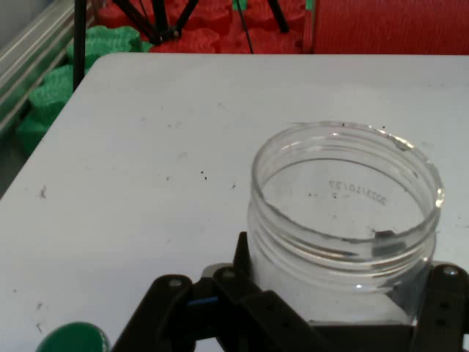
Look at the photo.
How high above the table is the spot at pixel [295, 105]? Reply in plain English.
Measured up from the table, the spot at pixel [295, 105] is at 0 millimetres.
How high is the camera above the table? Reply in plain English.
The lens's height over the table is 304 millimetres.
